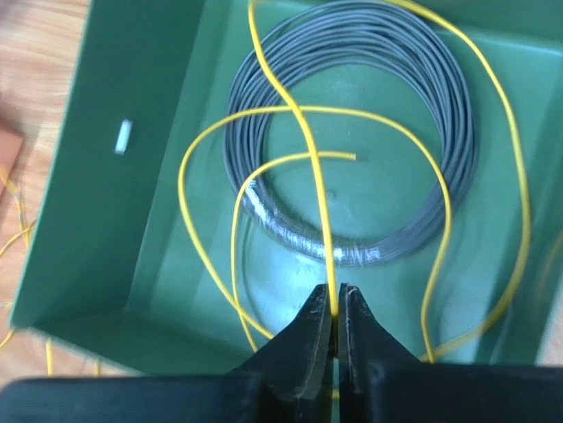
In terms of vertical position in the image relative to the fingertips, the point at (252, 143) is further up.
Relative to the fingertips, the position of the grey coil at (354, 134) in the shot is higher.
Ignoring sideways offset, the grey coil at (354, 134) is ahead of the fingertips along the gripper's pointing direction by 0.095 m.
